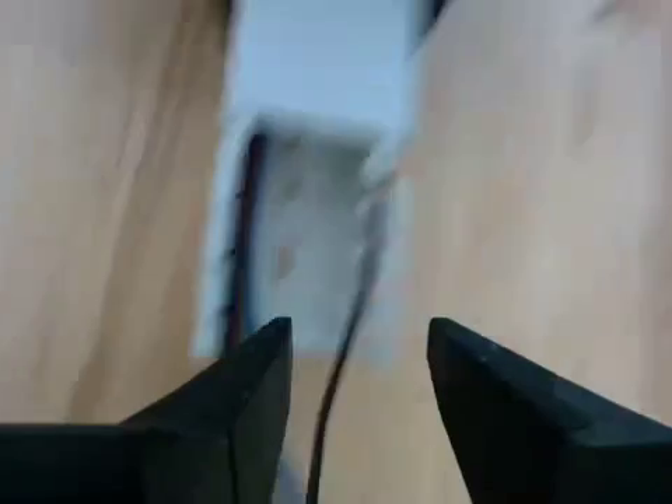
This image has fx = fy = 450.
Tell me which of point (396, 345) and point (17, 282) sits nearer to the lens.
That's point (17, 282).

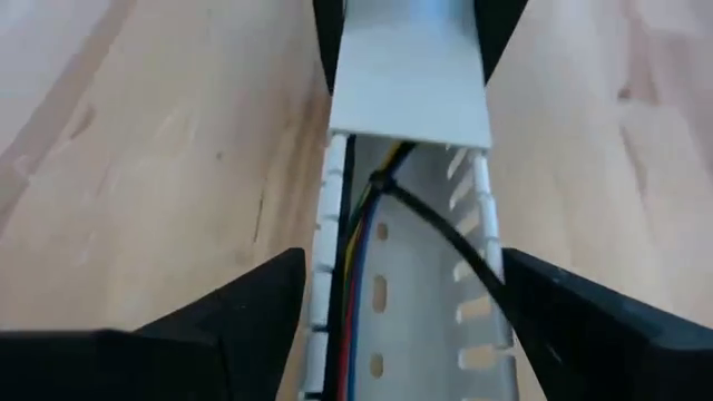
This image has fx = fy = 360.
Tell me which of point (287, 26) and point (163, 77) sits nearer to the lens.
That's point (163, 77).

